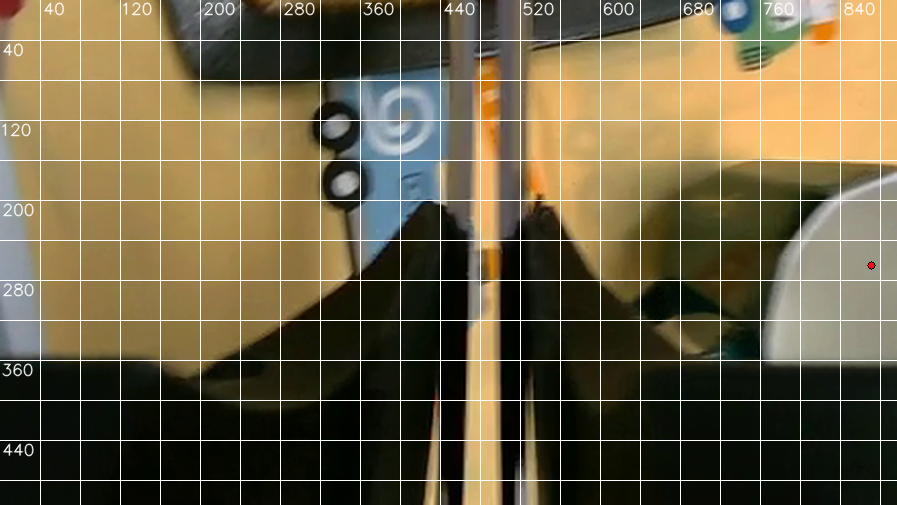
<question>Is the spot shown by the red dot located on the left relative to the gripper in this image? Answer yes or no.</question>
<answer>No.</answer>
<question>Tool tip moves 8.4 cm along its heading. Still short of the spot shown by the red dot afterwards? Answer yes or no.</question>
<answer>No.</answer>
